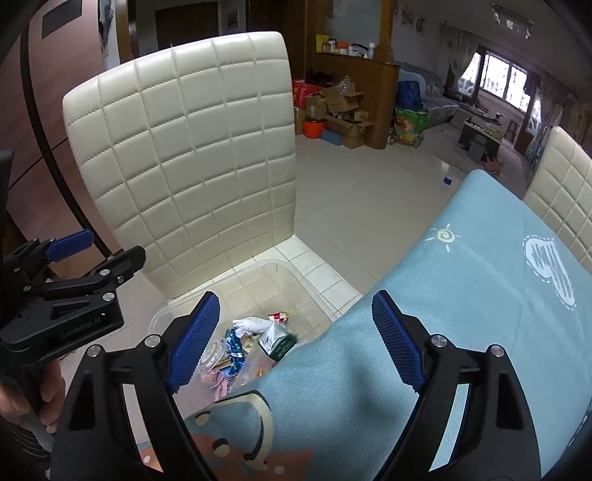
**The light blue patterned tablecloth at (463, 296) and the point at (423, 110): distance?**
Straight-line distance, the light blue patterned tablecloth at (463, 296) to the point at (423, 110): 2687 mm.

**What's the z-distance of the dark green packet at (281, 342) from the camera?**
The depth of the dark green packet at (281, 342) is 351 mm.

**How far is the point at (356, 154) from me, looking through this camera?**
Judging by eye, the point at (356, 154) is 1909 mm from the camera.

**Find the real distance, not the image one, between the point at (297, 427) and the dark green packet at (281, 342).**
The actual distance between the point at (297, 427) and the dark green packet at (281, 342) is close to 251 mm.

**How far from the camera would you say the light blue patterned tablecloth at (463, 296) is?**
The camera sees the light blue patterned tablecloth at (463, 296) at a depth of 167 mm.

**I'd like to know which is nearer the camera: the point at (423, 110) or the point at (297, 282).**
The nearer to the camera, of the point at (423, 110) and the point at (297, 282), is the point at (297, 282).

